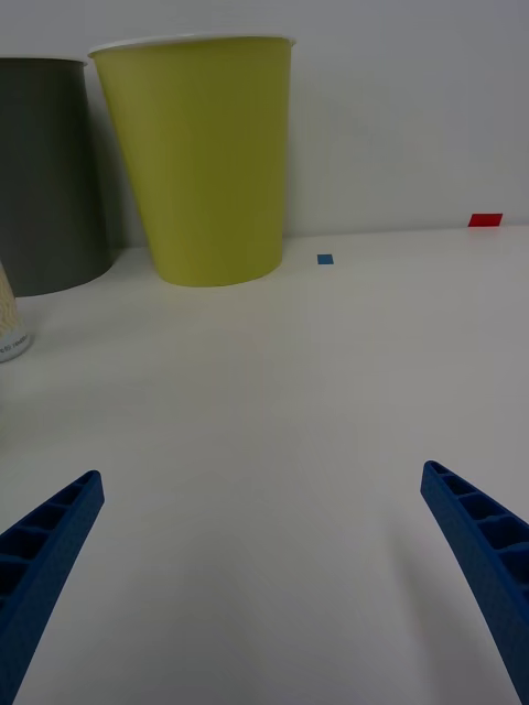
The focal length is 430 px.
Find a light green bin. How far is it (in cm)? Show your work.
Location: (204, 154)
Edge pixels: (188, 285), (191, 36)
Size in the image = √((191 − 188)² + (285 − 36)²) = 249 px
Physical size ≈ 23.1 cm
Depth = focal length × physical size ÷ size in the image = 430 × 23.1 ÷ 249 = 39.9 cm
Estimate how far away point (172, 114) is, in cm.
38.8
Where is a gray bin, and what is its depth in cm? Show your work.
Location: (43, 177)
Edge pixels: (55, 60), (55, 291)
Size in the image = 291 − 60 = 231 px
Physical size ≈ 23.6 cm
Depth = focal length × physical size ÷ size in the image = 430 × 23.6 ÷ 231 = 43.9 cm
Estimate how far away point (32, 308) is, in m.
0.468
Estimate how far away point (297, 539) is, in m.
0.207
